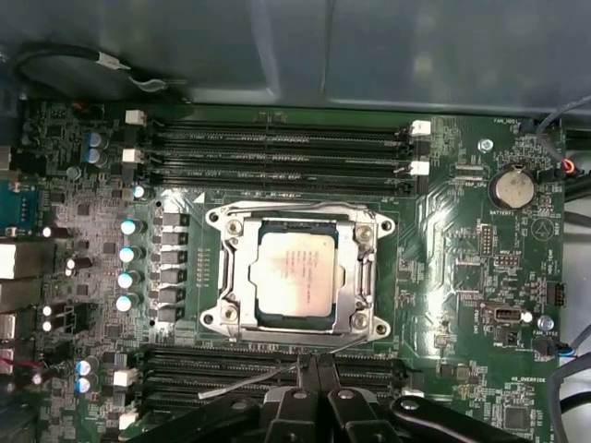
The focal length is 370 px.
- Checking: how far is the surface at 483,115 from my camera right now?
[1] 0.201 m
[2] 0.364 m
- 1
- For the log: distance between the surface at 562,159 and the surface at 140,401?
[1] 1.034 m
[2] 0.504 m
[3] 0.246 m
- 3
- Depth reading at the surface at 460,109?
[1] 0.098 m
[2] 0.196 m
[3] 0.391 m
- 2
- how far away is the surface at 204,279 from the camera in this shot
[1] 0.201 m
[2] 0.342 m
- 1
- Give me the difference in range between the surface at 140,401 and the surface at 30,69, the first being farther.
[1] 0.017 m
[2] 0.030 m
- 2
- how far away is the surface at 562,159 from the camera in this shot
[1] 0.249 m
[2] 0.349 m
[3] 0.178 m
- 3
